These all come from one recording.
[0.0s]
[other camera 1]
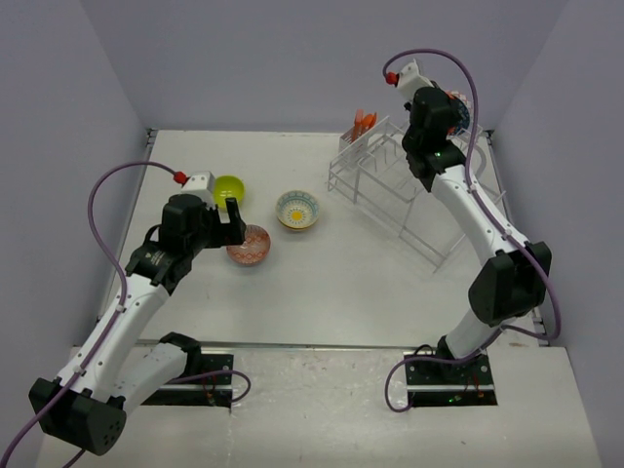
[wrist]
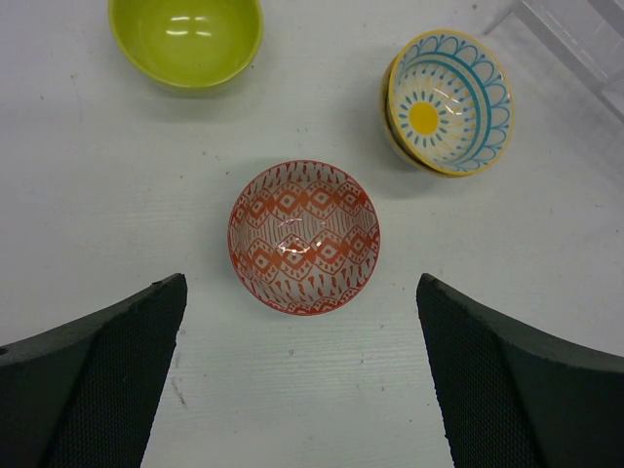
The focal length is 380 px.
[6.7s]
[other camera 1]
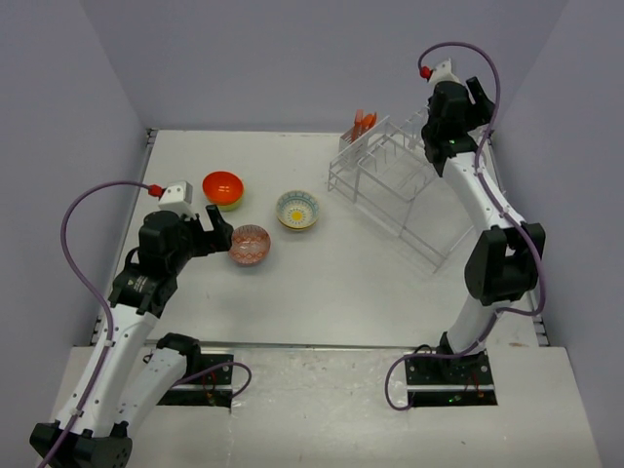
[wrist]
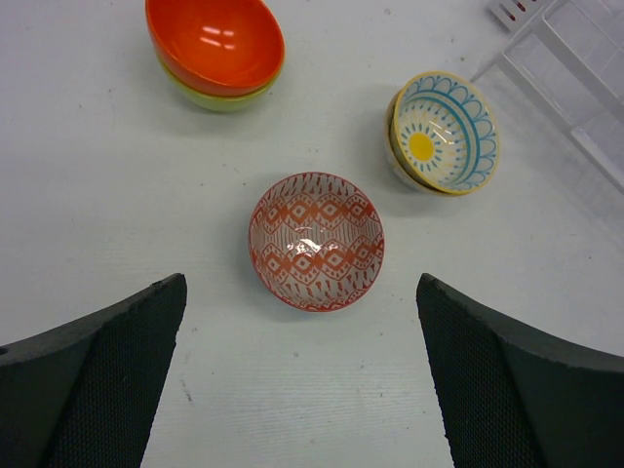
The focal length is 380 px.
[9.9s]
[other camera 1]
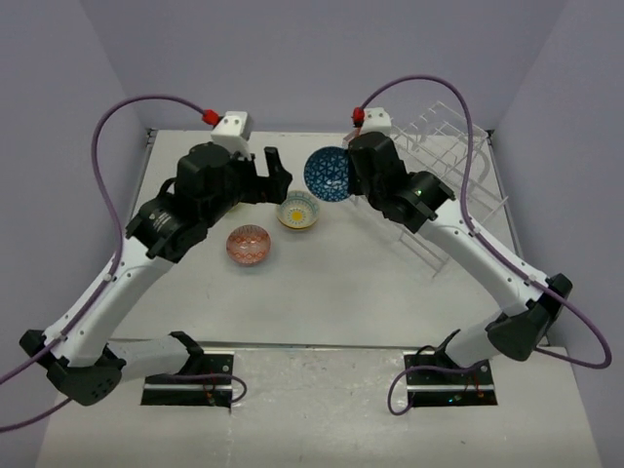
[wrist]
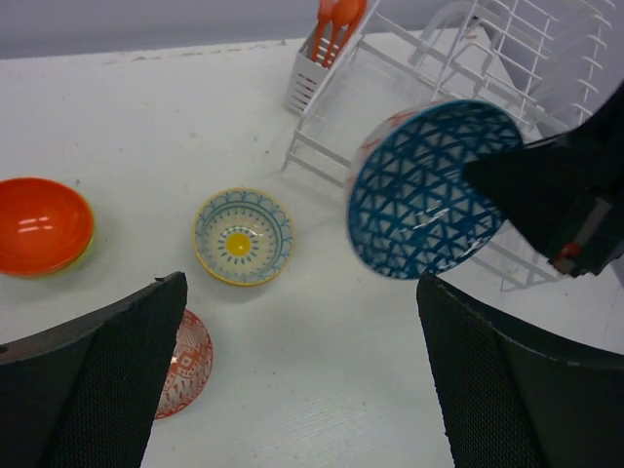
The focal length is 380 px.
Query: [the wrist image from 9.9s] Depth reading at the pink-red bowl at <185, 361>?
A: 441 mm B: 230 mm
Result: A
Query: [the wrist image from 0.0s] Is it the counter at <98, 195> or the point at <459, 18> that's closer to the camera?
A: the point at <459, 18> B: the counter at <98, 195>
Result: B
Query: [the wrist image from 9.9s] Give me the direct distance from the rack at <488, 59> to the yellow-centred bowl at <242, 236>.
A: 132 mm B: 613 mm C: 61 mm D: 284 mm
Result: B
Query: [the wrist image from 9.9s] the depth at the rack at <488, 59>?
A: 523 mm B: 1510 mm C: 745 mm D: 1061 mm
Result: C
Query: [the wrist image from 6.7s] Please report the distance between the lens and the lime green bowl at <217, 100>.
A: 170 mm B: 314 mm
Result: B
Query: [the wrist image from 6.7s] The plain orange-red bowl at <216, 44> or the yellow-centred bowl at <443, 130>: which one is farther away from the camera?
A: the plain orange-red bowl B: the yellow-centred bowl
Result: B
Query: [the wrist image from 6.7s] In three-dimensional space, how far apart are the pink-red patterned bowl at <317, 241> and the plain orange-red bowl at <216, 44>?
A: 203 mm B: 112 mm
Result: A
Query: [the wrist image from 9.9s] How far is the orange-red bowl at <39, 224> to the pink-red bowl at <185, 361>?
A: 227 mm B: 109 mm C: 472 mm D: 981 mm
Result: A
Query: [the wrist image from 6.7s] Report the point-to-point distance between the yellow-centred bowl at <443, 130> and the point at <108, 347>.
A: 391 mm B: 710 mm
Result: A
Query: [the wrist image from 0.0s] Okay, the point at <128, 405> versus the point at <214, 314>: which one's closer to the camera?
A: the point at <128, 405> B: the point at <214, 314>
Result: A
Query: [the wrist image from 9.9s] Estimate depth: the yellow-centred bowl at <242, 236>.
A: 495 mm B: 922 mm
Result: A
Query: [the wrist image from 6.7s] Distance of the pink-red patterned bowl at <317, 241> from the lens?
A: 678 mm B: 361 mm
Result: B
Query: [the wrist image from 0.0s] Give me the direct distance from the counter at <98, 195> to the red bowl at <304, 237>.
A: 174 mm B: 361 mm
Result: A
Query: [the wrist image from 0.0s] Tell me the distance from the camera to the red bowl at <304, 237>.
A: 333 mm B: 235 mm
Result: A
